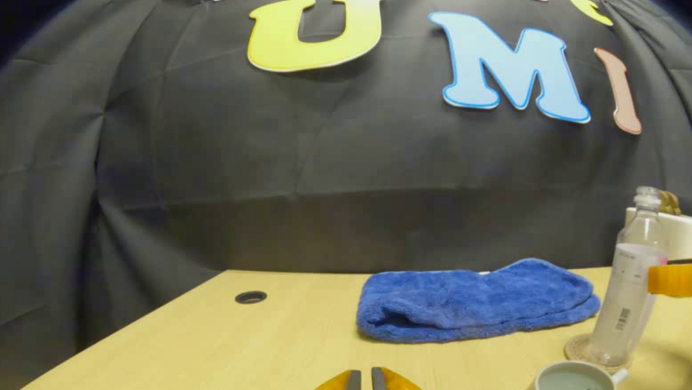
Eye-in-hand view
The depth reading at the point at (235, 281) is 54.6 cm.
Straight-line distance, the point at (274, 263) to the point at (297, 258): 6.0 cm.
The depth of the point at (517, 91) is 51.3 cm.
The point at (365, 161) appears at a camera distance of 56.5 cm.
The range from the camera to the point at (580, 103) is 47.8 cm.
